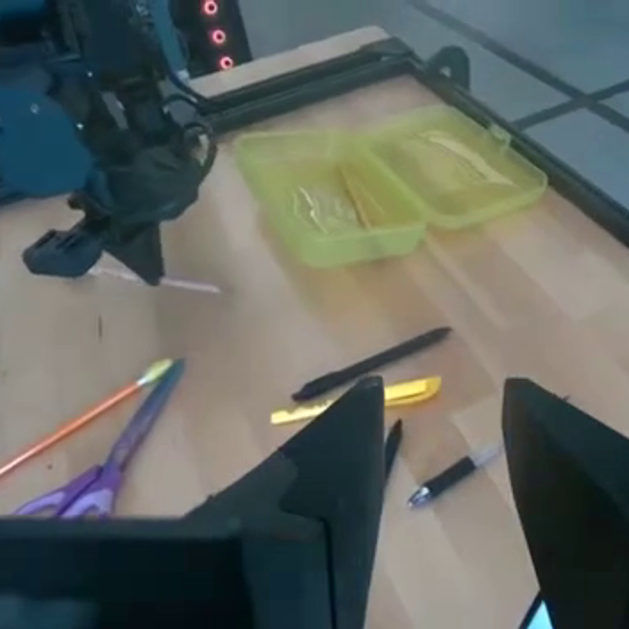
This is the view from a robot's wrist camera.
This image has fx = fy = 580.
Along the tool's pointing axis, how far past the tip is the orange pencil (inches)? 14 inches in the pointing direction.
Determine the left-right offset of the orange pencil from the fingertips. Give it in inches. 8 inches left to line up with the orange pencil.
